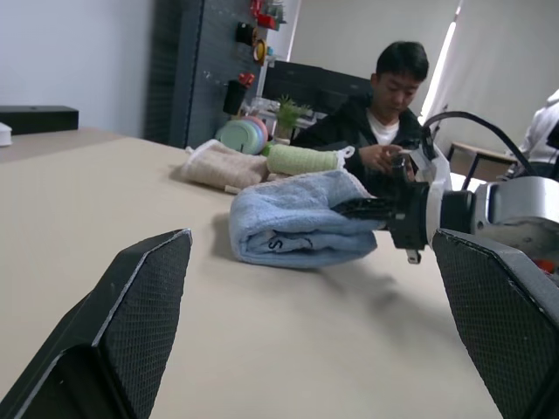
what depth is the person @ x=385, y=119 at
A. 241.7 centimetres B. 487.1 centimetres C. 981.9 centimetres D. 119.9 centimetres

D. 119.9 centimetres

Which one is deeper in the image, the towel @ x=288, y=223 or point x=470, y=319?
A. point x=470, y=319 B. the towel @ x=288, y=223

B. the towel @ x=288, y=223

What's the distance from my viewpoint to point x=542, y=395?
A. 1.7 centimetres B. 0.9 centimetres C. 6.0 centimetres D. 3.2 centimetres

C. 6.0 centimetres

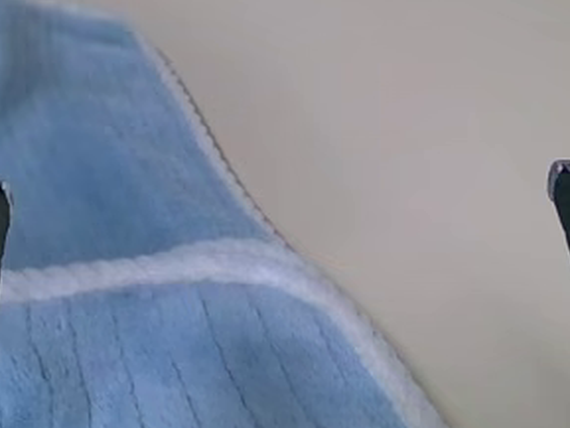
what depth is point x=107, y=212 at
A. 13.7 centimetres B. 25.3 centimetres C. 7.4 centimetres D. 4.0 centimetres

B. 25.3 centimetres

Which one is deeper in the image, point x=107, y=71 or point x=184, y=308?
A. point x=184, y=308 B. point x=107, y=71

B. point x=107, y=71

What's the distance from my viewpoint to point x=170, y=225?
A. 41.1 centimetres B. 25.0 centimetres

B. 25.0 centimetres

